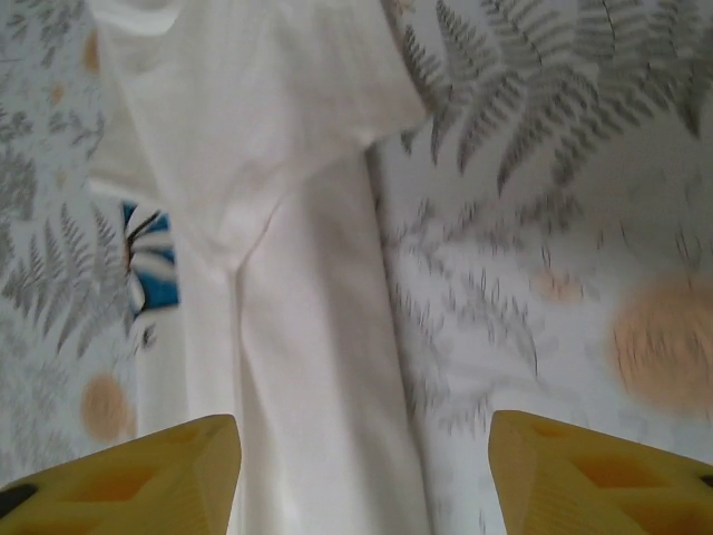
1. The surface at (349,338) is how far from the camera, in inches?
Its depth is about 7.0 inches.
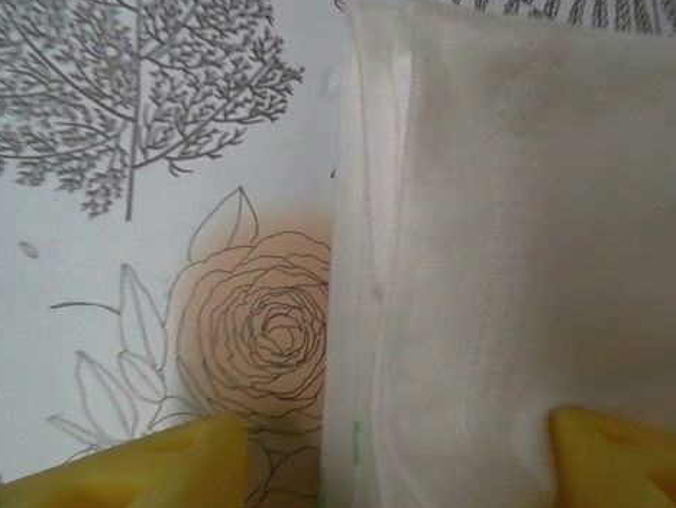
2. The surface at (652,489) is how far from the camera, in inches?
Its depth is about 2.5 inches.
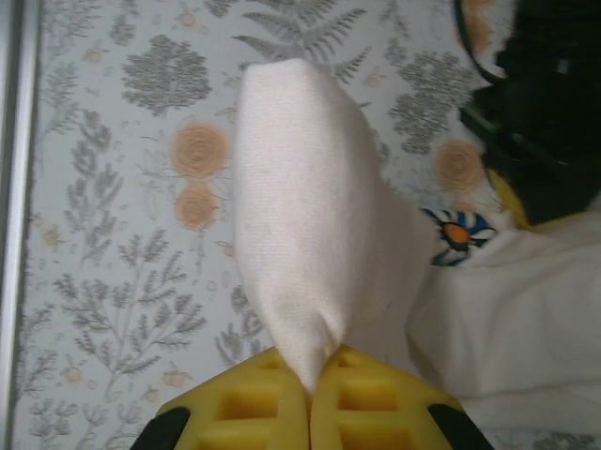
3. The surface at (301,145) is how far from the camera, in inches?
Its depth is about 3.0 inches.
